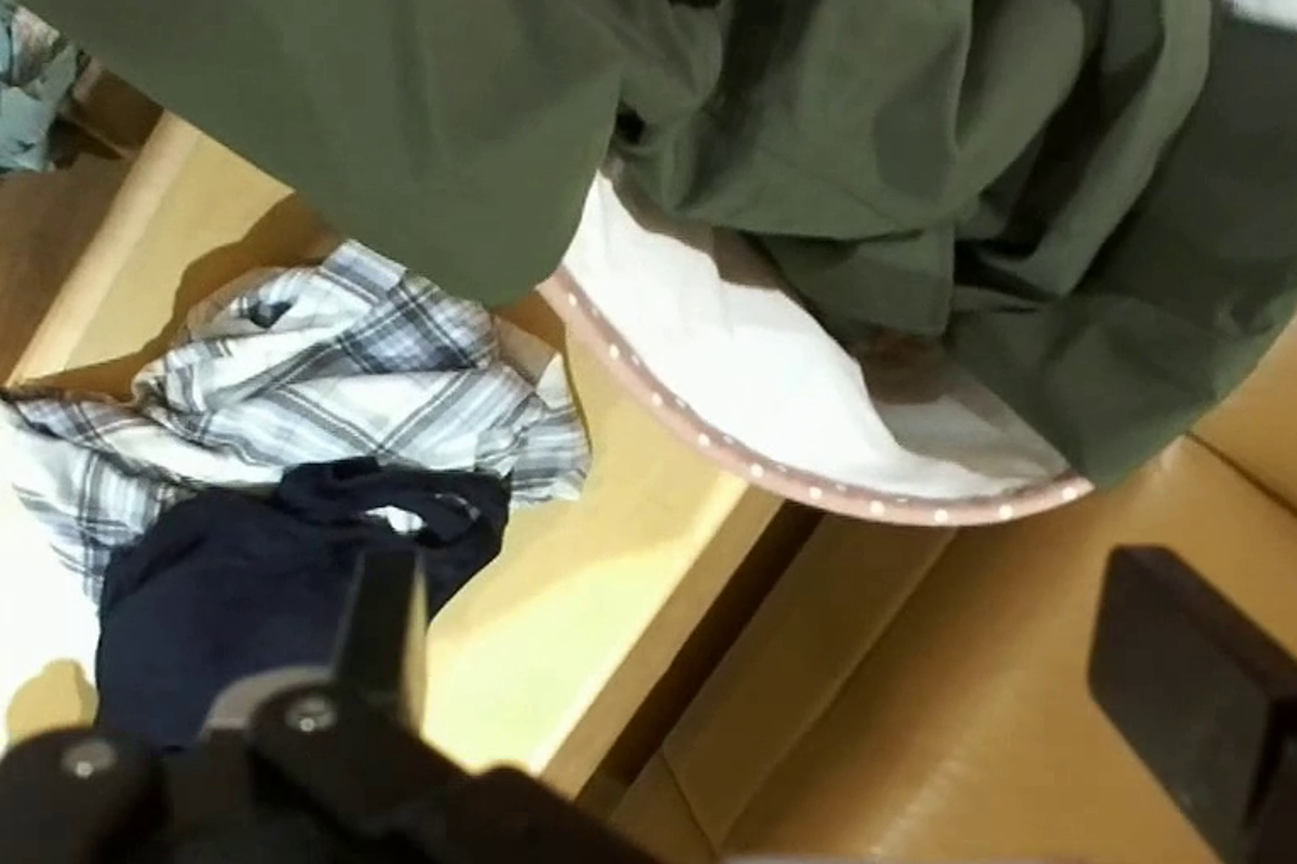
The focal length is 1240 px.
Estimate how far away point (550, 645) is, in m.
0.969
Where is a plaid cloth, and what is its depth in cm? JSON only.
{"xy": [343, 365], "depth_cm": 77.9}
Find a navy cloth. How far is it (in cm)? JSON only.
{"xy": [230, 586], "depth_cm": 82.2}
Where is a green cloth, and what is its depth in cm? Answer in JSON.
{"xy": [909, 63], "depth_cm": 44.8}
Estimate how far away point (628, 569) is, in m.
0.959
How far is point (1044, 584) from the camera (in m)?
1.076
